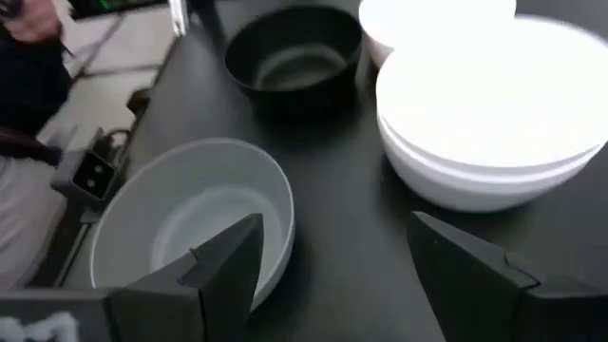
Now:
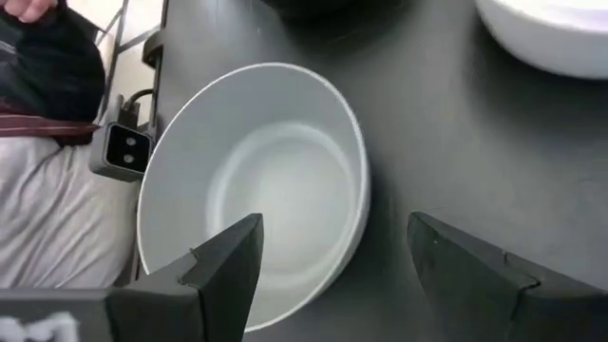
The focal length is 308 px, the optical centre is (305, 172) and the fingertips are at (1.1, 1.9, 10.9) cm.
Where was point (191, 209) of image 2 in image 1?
[140, 242]
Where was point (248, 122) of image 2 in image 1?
[209, 180]
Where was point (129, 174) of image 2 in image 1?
[86, 198]
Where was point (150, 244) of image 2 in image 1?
[99, 269]
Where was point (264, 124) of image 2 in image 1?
[220, 185]
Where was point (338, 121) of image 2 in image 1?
[279, 195]
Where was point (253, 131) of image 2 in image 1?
[209, 189]
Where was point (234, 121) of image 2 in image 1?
[199, 176]
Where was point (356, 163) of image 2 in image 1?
[286, 223]
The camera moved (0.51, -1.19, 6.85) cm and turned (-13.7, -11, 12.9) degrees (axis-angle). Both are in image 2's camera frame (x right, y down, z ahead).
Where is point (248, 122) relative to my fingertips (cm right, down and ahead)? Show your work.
Match in image 1: (209, 180)
Lens distortion: small
With the camera's turn undone = (209, 180) rotated by (13.7, 11, -12.9) degrees = (266, 121)
Disparity in x = 266 - 248 = 18 px
Pixels from centre = 266 - 305 = -39 px
Depth = (focal length * move right - pixels from centre * move ahead) / disparity = (308 * 0.51 - (-39) * 6.85) / 18 = (157.08 - (-267.15)) / 18 = 424.23 / 18 = 23.6 cm
Right of the camera = (x - centre x) * depth / focal length = (248 - 305) * 23.6 / 308 = -4.4 cm
Down from the camera = (y - centre y) * depth / focal length = (122 - 172) * 23.6 / 308 = -3.8 cm
Offset = (right, down, depth) - fingertips = (-4.4, -3.8, 23.6) - (1.1, 1.9, 10.9) = (-5.5, -5.7, 12.7) cm
Would closing now pinch that exact spot? no
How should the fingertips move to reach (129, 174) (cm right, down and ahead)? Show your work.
Match in image 1: (86, 198)
Lens distortion: small
With the camera's turn undone = (86, 198) rotated by (13.7, 11, -12.9) degrees = (168, 162)
Disparity in x = 168 - 129 = 39 px
Pixels from centre = 168 - 305 = -137 px
Depth = (focal length * move right - pixels from centre * move ahead) / disparity = (308 * 0.51 - (-137) * 6.85) / 39 = (157.08 - (-938.45)) / 39 = 1095.53 / 39 = 28.1 cm
Right of the camera = (x - centre x) * depth / focal length = (129 - 305) * 28.1 / 308 = -16.1 cm
Down from the camera = (y - centre y) * depth / focal length = (174 - 172) * 28.1 / 308 = 0.2 cm
Offset = (right, down, depth) - fingertips = (-16.1, 0.2, 28.1) - (1.1, 1.9, 10.9) = (-17.2, -1.7, 17.2) cm
Would closing now pinch that exact spot? no
